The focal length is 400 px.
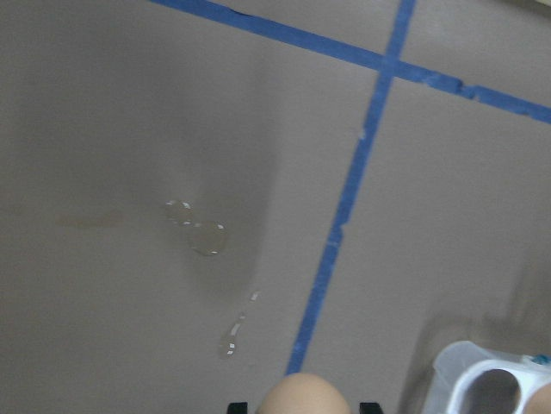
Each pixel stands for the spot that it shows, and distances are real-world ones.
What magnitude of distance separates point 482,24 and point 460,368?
0.215m

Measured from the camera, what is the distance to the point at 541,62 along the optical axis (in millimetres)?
259

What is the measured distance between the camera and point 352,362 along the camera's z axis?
263 millimetres

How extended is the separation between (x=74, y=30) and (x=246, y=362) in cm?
21.9

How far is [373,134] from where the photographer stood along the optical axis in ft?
0.816

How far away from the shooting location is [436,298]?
267 millimetres

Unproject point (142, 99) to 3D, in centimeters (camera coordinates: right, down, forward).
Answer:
(-7.6, -6.3, 22.8)

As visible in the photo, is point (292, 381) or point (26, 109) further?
point (26, 109)

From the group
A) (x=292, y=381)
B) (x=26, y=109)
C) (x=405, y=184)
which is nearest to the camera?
(x=292, y=381)

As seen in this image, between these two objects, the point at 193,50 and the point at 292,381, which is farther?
the point at 193,50

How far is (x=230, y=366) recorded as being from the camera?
0.252 m

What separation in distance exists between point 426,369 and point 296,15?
0.242 metres

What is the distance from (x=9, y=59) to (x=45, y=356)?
0.558 feet

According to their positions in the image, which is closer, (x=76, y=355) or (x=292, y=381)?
(x=292, y=381)

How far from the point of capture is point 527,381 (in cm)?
23.8

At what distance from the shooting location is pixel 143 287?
24.0cm

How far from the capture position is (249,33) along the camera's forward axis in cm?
23.3

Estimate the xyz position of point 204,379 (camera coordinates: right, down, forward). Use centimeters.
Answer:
(-4.5, 10.7, 25.1)

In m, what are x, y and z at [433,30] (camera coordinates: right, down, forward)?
(0.098, -0.111, 0.247)

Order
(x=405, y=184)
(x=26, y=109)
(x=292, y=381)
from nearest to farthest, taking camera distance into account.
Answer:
(x=292, y=381) → (x=26, y=109) → (x=405, y=184)

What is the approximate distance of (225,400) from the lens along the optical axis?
0.834 feet

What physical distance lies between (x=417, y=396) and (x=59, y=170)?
0.268 m
